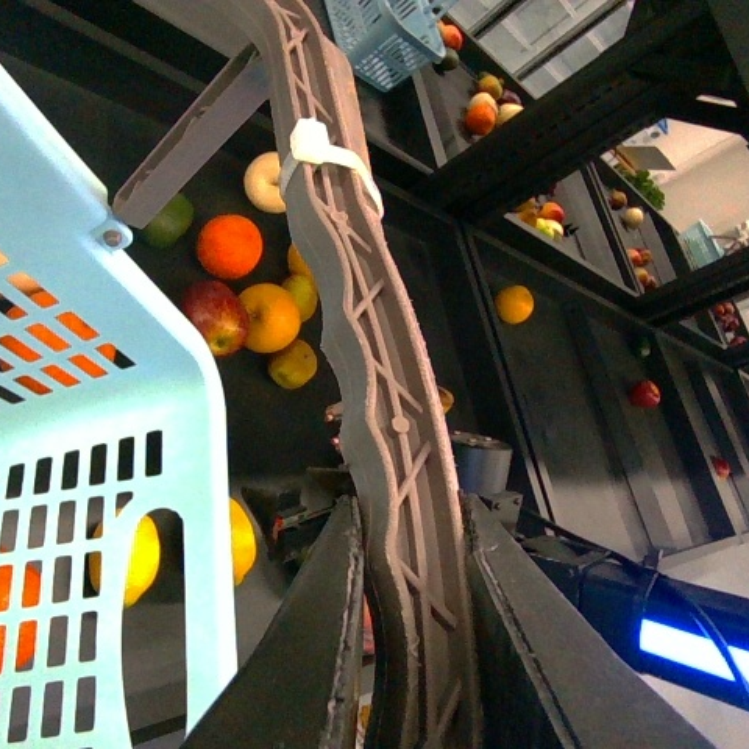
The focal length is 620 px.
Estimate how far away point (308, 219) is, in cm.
12.2
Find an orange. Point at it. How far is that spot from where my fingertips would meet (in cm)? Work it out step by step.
Where the fingertips would meet: at (406, 513), depth ≈ 10.2 cm
Orange: at (230, 242), depth ≈ 71.8 cm
Forward = object depth − fingertip depth = 71.8 − 10.2 = 61.6 cm
Right of the fingertips ≈ -15.0 cm
Down from the fingertips ≈ -18.2 cm
Total distance = √(forward² + right² + down²) = √(61.6² + (-15.0)² + (-18.2)²) = 66.0 cm
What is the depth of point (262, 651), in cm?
6.7
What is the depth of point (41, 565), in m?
0.292
